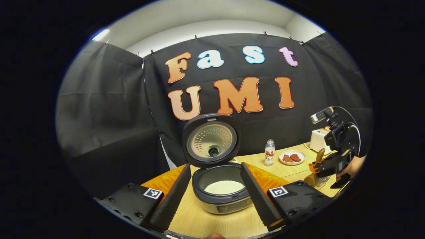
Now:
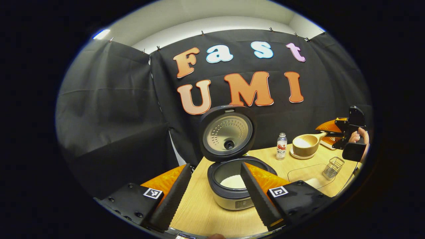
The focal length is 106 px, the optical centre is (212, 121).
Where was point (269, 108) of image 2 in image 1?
[258, 114]
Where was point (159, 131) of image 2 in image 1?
[150, 135]
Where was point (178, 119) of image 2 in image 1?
[168, 123]
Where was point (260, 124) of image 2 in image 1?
[249, 130]
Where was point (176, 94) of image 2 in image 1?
[167, 99]
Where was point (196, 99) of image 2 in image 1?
[186, 105]
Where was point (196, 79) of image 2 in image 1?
[187, 85]
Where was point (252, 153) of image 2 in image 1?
[241, 159]
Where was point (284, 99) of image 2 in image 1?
[274, 105]
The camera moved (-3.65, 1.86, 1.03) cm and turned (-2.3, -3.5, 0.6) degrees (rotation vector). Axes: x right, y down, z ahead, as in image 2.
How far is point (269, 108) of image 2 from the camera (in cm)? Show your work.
In image 1: (258, 114)
Lens distortion: too large to triangulate
Depth ≈ 74.0 cm
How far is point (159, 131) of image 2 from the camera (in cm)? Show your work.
In image 1: (150, 135)
Lens distortion: too large to triangulate
Depth ≈ 89.9 cm
